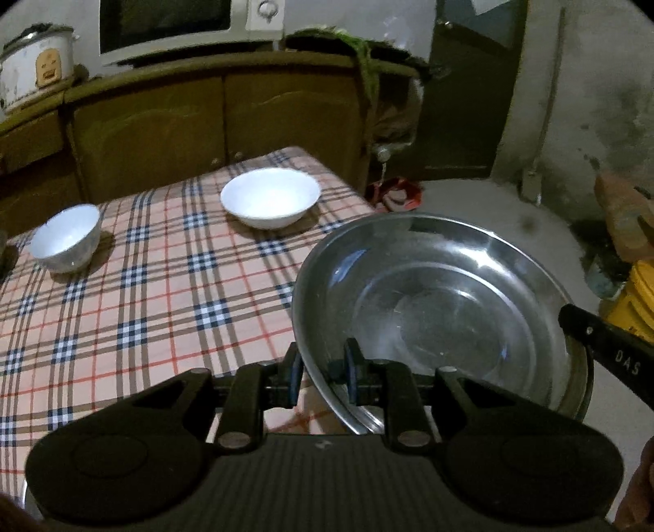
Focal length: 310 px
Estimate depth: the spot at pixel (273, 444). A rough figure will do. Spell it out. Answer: six centimetres
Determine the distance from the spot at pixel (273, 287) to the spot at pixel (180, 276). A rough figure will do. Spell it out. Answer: thirteen centimetres
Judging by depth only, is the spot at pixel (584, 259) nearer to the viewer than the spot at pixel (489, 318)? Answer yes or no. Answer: no
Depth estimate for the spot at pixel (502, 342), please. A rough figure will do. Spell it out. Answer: twenty centimetres
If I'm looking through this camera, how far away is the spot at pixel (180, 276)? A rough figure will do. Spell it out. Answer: thirty-seven centimetres
